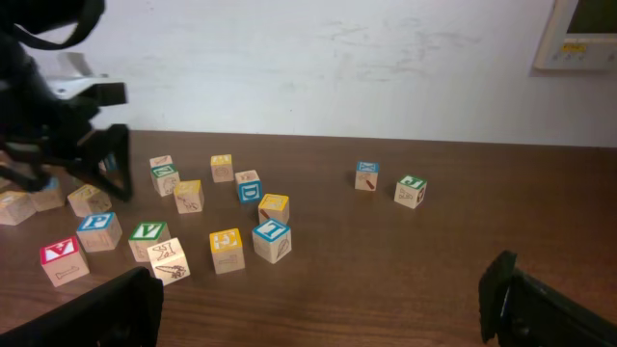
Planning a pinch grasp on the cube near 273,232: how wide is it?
approximately 1.8 inches
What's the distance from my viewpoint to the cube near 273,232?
approximately 12.9 inches
